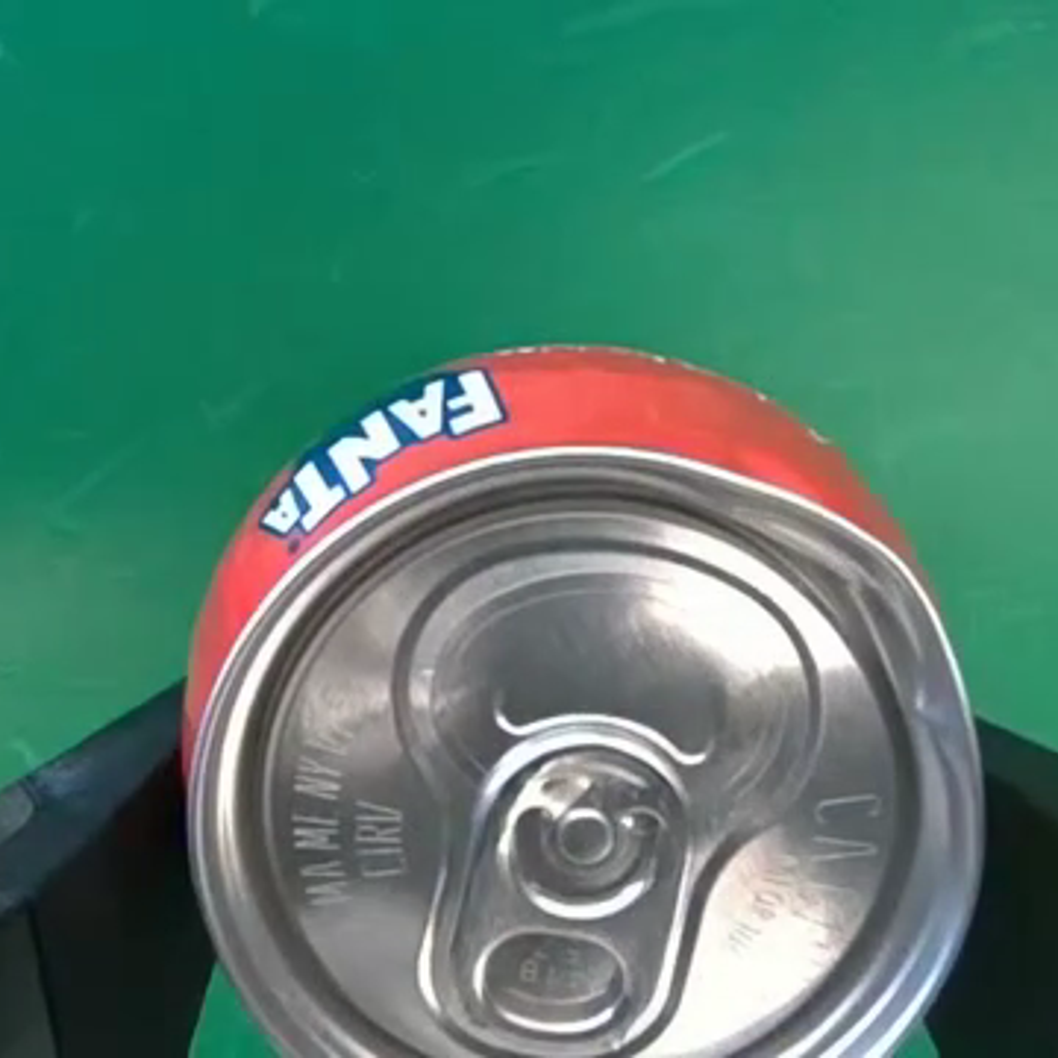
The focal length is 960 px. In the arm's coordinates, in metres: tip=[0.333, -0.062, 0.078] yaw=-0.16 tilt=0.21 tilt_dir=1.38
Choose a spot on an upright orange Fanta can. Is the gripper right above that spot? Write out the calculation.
Upright orange Fanta can: pixel (580, 747)
Where the gripper would land: (543, 704)
Offset right in the picture ≈ -0.001 m
Offset up in the picture ≈ 0.011 m, after correcting for the viewing angle (in raw pixels, the point is below the landing spot)
Picture right, in the arm's axes = (cos(yaw), sin(yaw)) = (cos(-0.16), sin(-0.16)) = (0.987, -0.159)
Picture up, in the arm's axes = (-sin(yaw), cos(yaw)) = (0.159, 0.987)
Move = offset right × picture right + offset up × picture up = -0.001 × (0.987, -0.159) + 0.011 × (0.159, 0.987) = (0.001, 0.011) m
Target = tip + move = (0.333, -0.062) + (0.001, 0.011) = (0.334, -0.051) m
Length of the move = √(0.001² + 0.011²) = 0.011 m
Lined up (within 0.02 m)? 0.011 < 0.02, so yes
